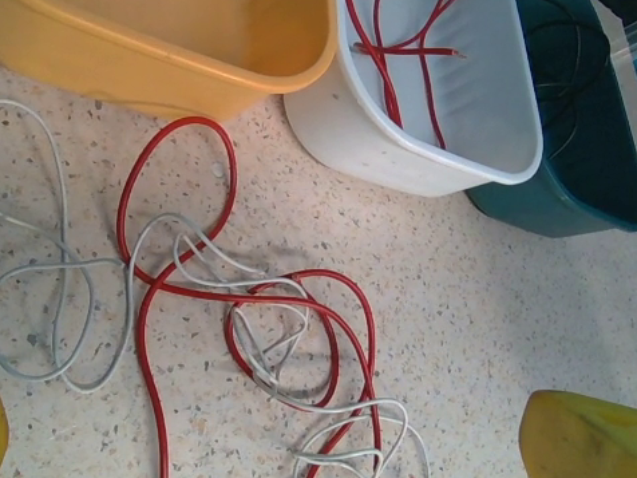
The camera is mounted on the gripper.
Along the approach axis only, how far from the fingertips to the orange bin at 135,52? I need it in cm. 11.9
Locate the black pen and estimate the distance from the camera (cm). Not in frame
